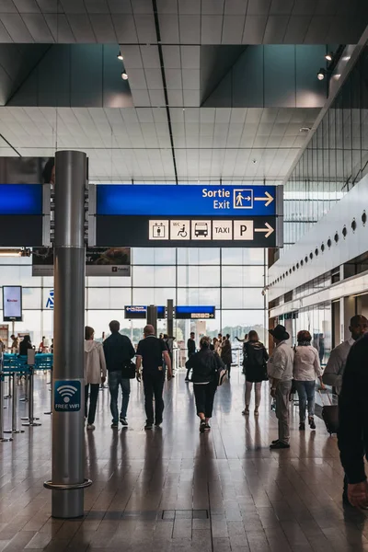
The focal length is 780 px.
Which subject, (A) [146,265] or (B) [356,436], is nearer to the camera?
(B) [356,436]

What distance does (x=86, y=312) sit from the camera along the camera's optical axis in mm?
44000

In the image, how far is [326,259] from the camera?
20906 millimetres

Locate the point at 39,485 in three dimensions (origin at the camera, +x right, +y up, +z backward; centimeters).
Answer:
(-151, -218, -815)

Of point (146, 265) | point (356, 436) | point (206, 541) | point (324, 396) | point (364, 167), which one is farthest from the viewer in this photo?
point (146, 265)

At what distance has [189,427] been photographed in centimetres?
1346

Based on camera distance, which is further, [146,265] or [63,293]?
[146,265]

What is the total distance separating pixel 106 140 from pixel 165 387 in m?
8.05

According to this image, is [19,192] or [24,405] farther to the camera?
[24,405]

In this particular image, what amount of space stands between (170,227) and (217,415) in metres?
8.68

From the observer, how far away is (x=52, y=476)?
22.1 feet

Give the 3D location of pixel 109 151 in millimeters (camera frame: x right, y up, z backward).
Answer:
(-2461, 4091, -25656)

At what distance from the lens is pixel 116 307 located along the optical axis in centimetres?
4381

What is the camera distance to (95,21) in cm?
1495

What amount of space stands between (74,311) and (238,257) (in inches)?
1477

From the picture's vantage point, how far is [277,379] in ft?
37.6

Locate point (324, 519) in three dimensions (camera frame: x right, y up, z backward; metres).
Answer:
(1.18, -2.04, -6.57)

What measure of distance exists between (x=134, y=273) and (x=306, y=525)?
37784 millimetres

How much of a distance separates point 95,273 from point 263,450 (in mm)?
17839

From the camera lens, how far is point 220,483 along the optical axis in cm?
827

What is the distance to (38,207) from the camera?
728 cm

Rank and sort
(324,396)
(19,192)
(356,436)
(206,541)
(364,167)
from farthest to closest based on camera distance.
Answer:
1. (324,396)
2. (364,167)
3. (19,192)
4. (206,541)
5. (356,436)

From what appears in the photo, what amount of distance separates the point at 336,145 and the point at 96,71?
6.39 m
